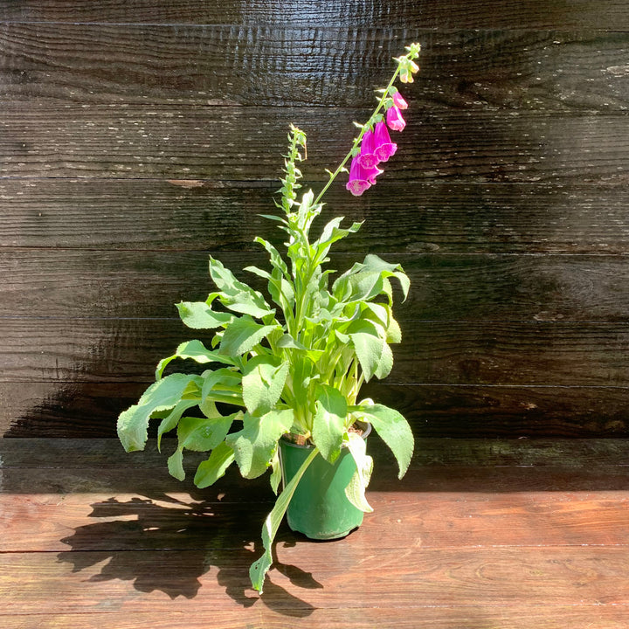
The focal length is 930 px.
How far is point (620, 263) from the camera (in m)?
2.083
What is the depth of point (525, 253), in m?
2.063
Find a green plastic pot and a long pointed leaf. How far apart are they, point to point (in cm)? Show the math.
Green plastic pot: pixel (321, 493), depth ≈ 168.8 cm
Long pointed leaf: pixel (273, 525), depth ≈ 158.4 cm
Offset across the image ≈ 8.9 cm
Depth offset = 168.8 - 158.4 = 10.4 cm
Straight-line distance = √(offset across the image² + depth offset²) = √(8.9² + 10.4²) = 13.7 cm
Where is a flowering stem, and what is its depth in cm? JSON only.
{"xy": [360, 136], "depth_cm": 161.4}
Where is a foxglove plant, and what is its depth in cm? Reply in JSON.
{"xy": [288, 345], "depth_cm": 159.7}
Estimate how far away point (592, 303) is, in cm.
210.4
